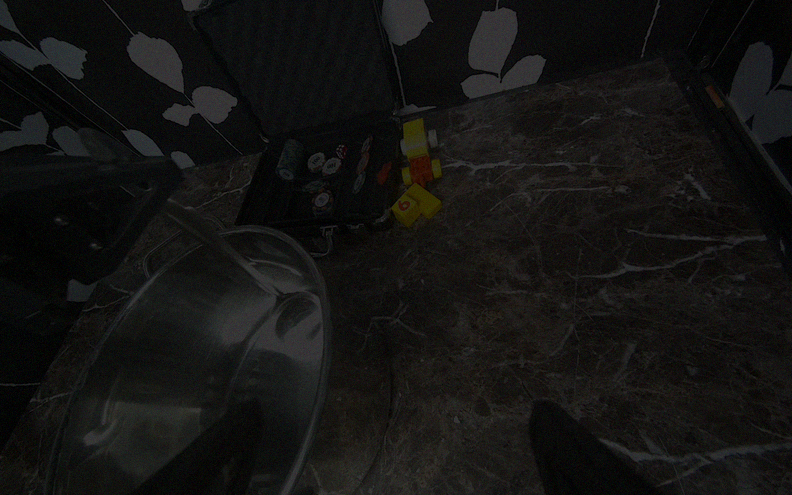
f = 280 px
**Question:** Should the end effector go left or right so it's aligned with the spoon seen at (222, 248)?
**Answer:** left

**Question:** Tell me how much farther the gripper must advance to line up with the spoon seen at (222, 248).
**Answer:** approximately 183 mm

